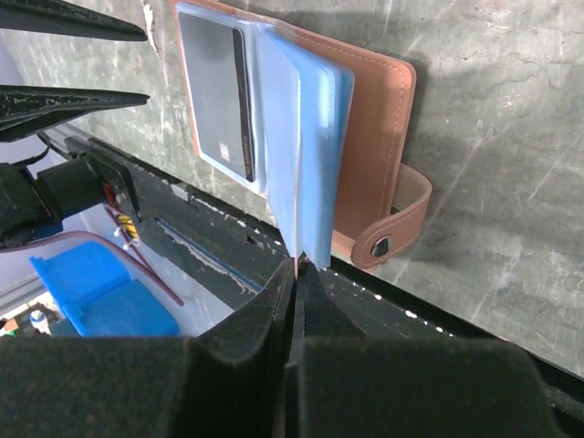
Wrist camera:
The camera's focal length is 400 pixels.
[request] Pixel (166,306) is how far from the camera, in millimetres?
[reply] Approx. 620 millimetres
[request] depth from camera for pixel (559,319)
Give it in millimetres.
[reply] Approx. 139 millimetres
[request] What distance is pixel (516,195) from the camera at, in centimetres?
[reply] Approx. 13.0 centimetres
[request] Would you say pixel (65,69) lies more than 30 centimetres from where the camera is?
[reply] Yep
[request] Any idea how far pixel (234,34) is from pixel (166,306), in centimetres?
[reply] Approx. 51.4 centimetres
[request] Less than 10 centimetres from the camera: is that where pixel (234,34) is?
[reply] Nope
